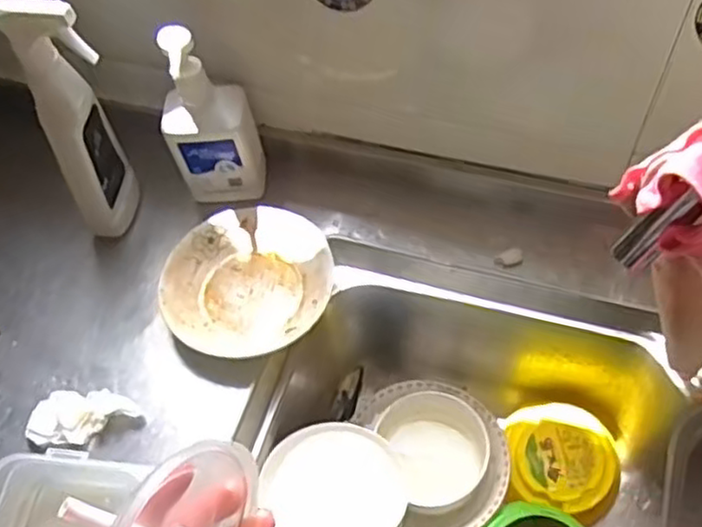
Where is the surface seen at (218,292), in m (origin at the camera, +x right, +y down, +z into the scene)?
(-0.136, 0.030, 0.717)

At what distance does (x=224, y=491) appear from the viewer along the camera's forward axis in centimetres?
34.2

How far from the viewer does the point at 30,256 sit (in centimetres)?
76.2

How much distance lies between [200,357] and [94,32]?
0.382 meters

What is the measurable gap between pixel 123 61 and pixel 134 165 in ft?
0.421

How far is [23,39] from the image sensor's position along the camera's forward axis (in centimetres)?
59.9

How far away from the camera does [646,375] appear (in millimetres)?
714

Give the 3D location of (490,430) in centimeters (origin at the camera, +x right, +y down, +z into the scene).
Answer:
(15.2, 18.2, 74.6)

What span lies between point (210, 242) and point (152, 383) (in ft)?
0.531

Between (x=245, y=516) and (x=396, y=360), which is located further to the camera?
(x=396, y=360)

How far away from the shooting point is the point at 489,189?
80.9cm

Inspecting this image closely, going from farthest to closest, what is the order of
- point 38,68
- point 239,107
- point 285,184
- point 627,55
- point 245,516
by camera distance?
1. point 627,55
2. point 285,184
3. point 239,107
4. point 38,68
5. point 245,516

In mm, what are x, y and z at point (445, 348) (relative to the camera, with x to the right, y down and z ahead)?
(122, 109, 885)

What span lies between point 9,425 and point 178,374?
16.3cm

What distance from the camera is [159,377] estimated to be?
67.4cm

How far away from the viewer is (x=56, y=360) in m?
0.698

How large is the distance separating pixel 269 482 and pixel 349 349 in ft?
0.748

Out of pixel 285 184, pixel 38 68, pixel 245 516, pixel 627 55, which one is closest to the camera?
pixel 245 516

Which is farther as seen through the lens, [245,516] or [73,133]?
[73,133]

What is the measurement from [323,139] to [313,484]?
0.395 meters

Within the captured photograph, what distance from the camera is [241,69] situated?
832 mm

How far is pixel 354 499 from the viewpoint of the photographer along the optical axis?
64.5cm
